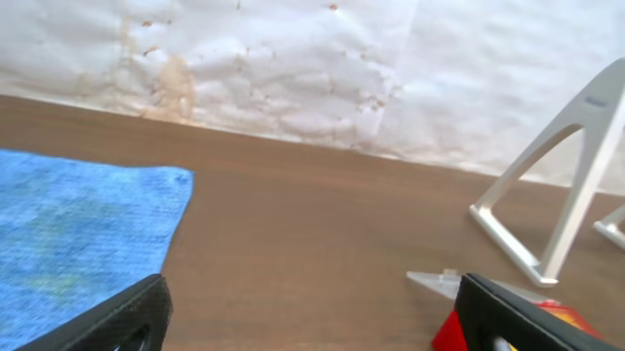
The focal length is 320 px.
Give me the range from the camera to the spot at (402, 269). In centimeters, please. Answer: 37.8 cm
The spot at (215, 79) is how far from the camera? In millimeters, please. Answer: 559 mm
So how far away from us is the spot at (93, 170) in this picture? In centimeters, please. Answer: 39.7 cm
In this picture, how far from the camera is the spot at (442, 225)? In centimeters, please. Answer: 48.9 cm
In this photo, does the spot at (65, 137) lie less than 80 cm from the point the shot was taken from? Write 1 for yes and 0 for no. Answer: 1
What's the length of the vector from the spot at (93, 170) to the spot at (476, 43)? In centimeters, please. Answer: 66.9 cm
